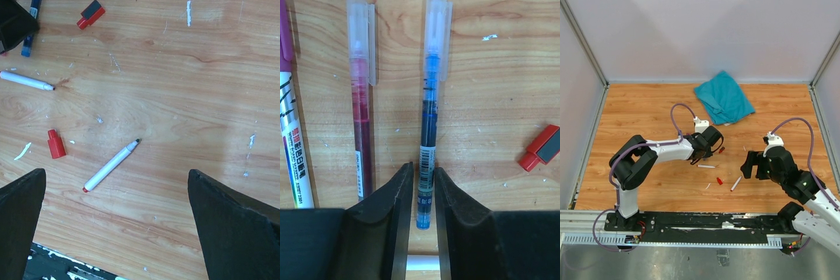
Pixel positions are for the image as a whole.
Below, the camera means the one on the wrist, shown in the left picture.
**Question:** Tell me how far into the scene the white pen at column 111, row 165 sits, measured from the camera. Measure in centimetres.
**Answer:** Roughly 27.3 cm.

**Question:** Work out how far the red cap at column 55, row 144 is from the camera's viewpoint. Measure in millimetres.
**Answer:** Around 284 mm.

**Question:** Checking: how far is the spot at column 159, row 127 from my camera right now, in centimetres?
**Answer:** Around 26.9 cm.

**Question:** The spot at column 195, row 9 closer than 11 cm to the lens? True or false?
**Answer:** False

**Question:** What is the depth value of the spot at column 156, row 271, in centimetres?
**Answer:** The depth is 27.1 cm.

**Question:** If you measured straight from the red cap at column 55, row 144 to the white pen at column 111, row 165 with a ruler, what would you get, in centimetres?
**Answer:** The distance is about 7.1 cm.

